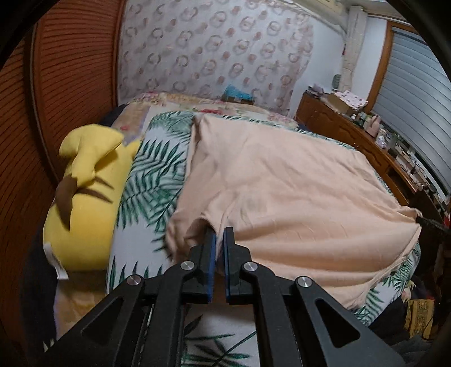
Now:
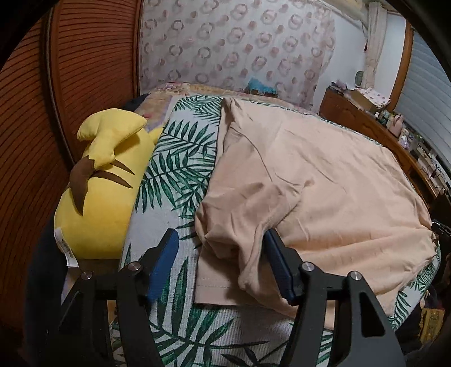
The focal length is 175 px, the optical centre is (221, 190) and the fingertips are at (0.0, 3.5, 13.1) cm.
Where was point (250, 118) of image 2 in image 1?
[217, 135]
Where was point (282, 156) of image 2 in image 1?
[246, 171]
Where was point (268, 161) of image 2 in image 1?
[231, 177]
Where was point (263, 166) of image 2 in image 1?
[227, 182]
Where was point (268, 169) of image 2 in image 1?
[231, 185]
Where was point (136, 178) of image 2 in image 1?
[115, 194]
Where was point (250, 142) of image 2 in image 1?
[215, 160]
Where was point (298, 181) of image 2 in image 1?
[260, 193]
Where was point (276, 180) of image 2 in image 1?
[239, 195]
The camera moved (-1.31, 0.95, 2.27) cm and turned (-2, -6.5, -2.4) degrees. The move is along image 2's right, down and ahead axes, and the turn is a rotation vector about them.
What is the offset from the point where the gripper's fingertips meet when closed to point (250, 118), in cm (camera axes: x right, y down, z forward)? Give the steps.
In image 1: (217, 135)
Lens distortion: too large to triangulate
Depth: about 23.1 cm
Right of the camera: about 4.1 cm
Down from the camera: about -10.2 cm
From the fingertips = (right, down, depth) - fingertips = (4.1, -10.2, 23.1) - (0.0, 3.5, 13.1) = (4.1, -13.7, 10.0) cm
Would the fingertips close on that exact spot? no
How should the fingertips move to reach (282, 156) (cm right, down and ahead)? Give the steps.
In image 1: (246, 171)
Lens distortion: too large to triangulate
Depth: about 17.8 cm
Right of the camera: about 6.5 cm
Down from the camera: about -3.6 cm
From the fingertips = (right, down, depth) - fingertips = (6.5, -3.6, 17.8) - (0.0, 3.5, 13.1) = (6.5, -7.1, 4.7) cm
Would the fingertips close on that exact spot? no
